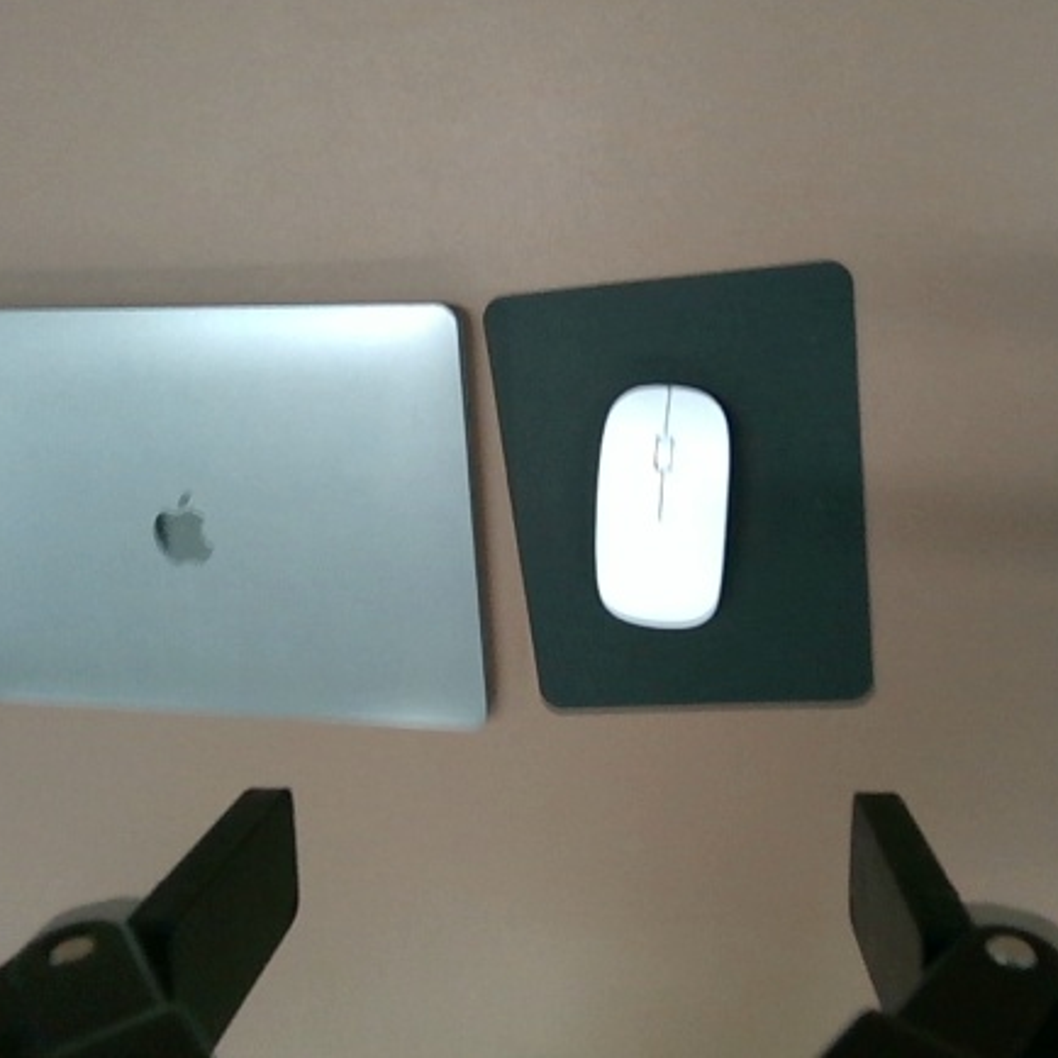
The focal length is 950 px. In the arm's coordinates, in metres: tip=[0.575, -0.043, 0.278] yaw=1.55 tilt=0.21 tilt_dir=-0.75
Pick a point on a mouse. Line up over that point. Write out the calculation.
Mouse: pixel (664, 503)
Spot straight below the gripper: (691, 479)
Error right in the image ≈ -0.012 m
Error up in the image ≈ -0.011 m
Image right, in the arm's axes = (cos(yaw), sin(yaw)) = (cos(1.55), sin(1.55)) = (0.021, 1.000)
Image up, in the arm's axes = (-sin(yaw), cos(yaw)) = (-1.000, 0.021)
Move = error right × image right + error up × image up = -0.012 × (0.021, 1.000) + (-0.011) × (-1.000, 0.021) = (0.011, -0.012) m
Target = tip + move = (0.575, -0.043) + (0.011, -0.012) = (0.586, -0.055) m
Distance to move = √(0.011² + (-0.012)²) = 0.016 m
Lined up before the move (within 0.02 m)? 0.016 < 0.02, so yes
